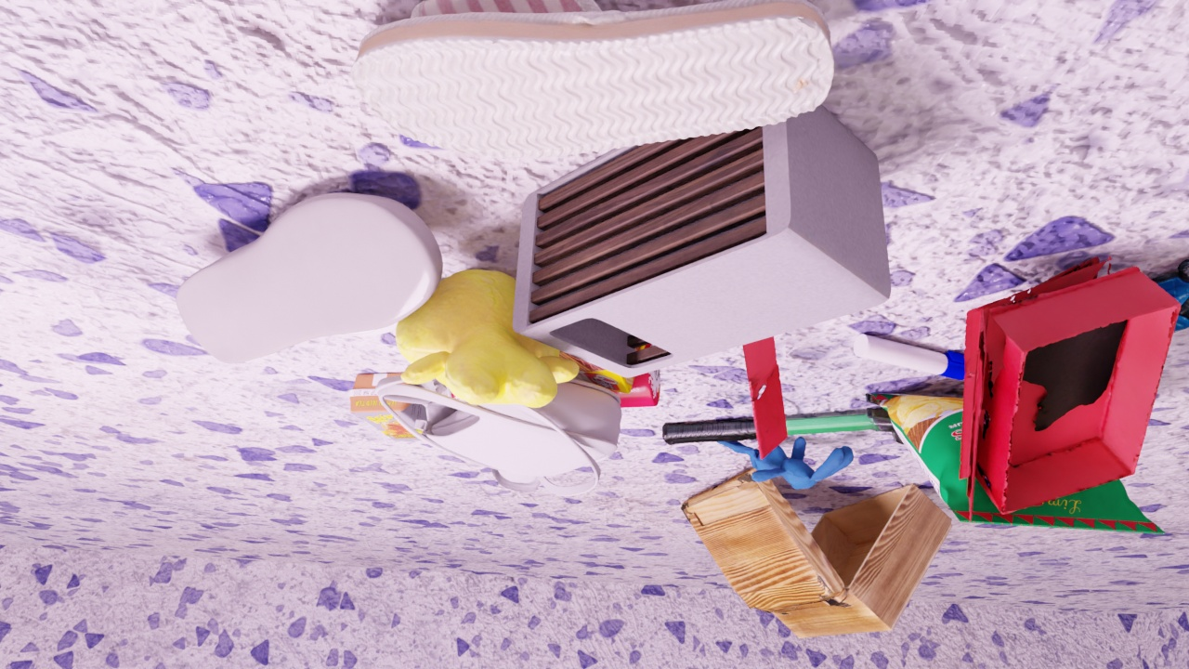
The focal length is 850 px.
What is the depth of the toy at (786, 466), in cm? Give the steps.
Opposite edges: (719, 443), (853, 459)
Physical span parallel to the image plane ~ 18.5 cm
Span in pixels = sqrt((853 - 719)**2 + (459 - 443)**2) = 135 px
Depth = focal length * physical span / span in pixels = 850 * 18.5 / 135 = 116.5 cm
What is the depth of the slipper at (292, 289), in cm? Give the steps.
Opposite edges: (176, 301), (438, 244)
Physical span parallel to the image plane ~ 22.1 cm
Span in pixels = sqrt((438 - 176)**2 + (301 - 244)**2) = 268 px
Depth = focal length * physical span / span in pixels = 850 * 22.1 / 268 = 70.1 cm
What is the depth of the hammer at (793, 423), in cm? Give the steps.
Opposite edges: (662, 432), (889, 419)
Physical span parallel to the image plane ~ 29.4 cm
Span in pixels = sqrt((889 - 662)**2 + (432 - 419)**2) = 227 px
Depth = focal length * physical span / span in pixels = 850 * 29.4 / 227 = 110.1 cm
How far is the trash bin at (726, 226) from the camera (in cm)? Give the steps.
Opposite edges: (514, 295), (883, 205)
Physical span parallel to the image plane ~ 26.1 cm
Span in pixels = sqrt((883 - 514)**2 + (295 - 205)**2) = 380 px
Depth = focal length * physical span / span in pixels = 850 * 26.1 / 380 = 58.4 cm
